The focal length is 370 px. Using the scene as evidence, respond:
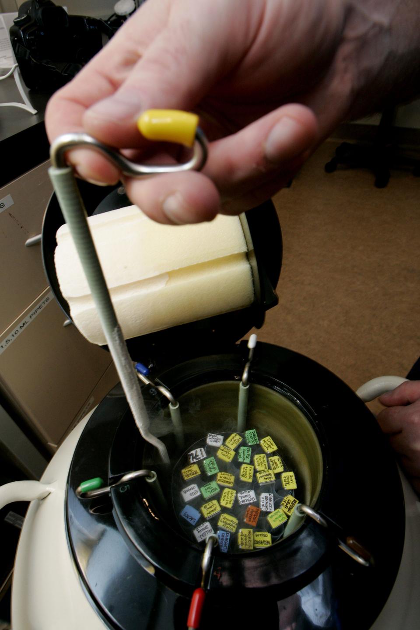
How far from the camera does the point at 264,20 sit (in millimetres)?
358

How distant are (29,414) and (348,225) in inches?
66.4

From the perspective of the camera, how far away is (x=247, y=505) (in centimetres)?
53

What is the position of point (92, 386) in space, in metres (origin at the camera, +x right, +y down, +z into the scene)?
(-0.33, 0.20, 1.04)

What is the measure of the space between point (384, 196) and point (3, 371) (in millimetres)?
2077

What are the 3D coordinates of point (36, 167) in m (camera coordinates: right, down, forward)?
(-0.35, -0.30, 0.76)

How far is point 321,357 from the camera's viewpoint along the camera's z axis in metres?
1.35

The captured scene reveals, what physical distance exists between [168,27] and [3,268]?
570mm

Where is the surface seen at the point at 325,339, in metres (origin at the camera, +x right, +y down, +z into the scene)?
(0.44, 0.09, 1.41)

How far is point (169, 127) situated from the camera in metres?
0.21

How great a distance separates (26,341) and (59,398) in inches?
7.6

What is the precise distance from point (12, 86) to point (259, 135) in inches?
41.7

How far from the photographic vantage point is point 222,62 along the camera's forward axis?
333 mm

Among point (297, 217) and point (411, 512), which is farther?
point (297, 217)

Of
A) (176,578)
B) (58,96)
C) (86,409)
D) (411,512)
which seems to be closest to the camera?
(58,96)

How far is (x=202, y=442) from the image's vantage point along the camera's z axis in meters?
0.60

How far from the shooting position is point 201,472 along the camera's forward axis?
558mm

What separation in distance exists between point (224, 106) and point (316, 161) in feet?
7.39

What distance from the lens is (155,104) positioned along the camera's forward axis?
0.26 m

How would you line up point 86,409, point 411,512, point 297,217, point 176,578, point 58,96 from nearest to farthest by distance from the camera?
1. point 58,96
2. point 176,578
3. point 411,512
4. point 86,409
5. point 297,217

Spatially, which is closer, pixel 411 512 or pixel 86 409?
pixel 411 512

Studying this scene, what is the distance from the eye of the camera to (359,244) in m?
1.80

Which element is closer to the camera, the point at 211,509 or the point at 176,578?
the point at 176,578
